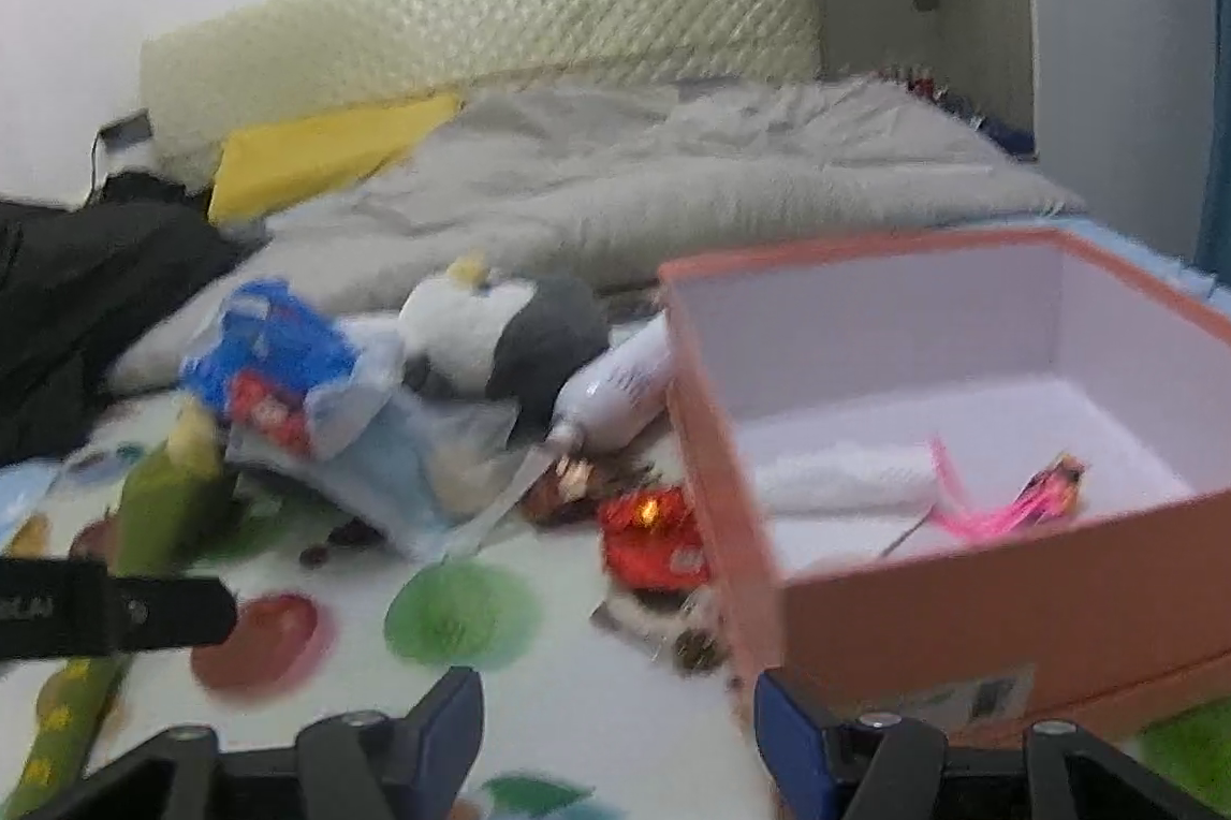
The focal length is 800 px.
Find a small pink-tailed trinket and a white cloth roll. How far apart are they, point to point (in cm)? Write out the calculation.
Small pink-tailed trinket: pixel (1024, 497), depth ≈ 40.9 cm
White cloth roll: pixel (840, 479), depth ≈ 43.8 cm
Offset in the image plane ≈ 10.4 cm
Depth offset = 43.8 - 40.9 = 2.9 cm
Straight-line distance = √(offset in the image plane² + depth offset²) = √(10.4² + 2.9²) = 10.8 cm
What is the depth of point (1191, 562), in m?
0.235
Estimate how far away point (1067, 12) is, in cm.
151.1
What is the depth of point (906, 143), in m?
1.146
